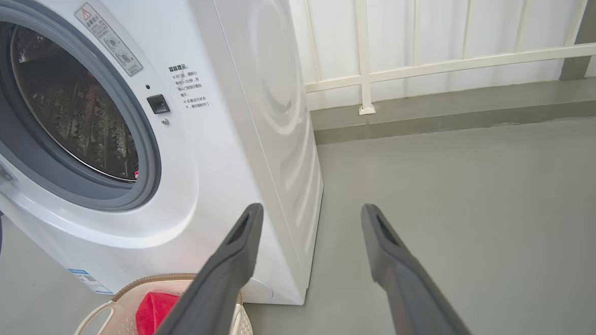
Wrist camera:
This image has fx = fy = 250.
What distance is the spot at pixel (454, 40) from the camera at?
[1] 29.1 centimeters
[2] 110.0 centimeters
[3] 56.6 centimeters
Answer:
2
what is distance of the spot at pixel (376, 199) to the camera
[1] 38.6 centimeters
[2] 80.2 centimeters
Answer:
2
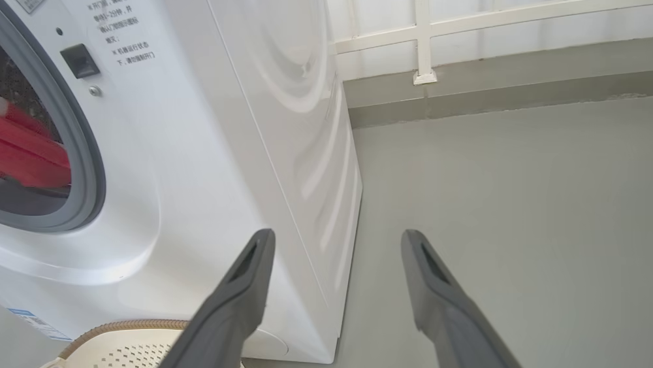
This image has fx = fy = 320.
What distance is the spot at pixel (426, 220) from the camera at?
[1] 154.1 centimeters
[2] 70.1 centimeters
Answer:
2
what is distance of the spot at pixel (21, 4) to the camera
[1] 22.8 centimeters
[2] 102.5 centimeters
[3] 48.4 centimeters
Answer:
1
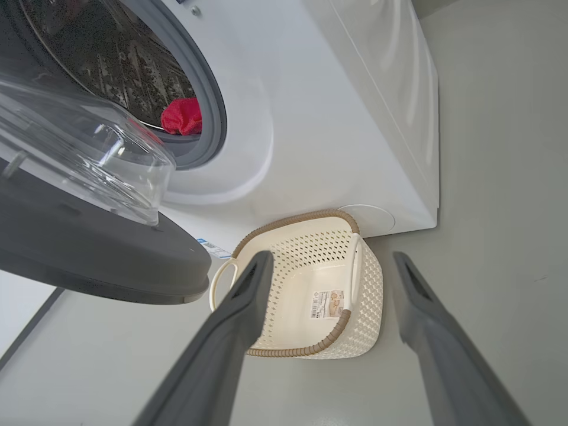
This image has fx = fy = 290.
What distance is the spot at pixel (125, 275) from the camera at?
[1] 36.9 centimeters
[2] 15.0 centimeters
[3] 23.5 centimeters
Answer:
3
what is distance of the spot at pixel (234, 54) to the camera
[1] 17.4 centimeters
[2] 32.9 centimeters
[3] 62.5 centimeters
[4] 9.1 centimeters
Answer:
2
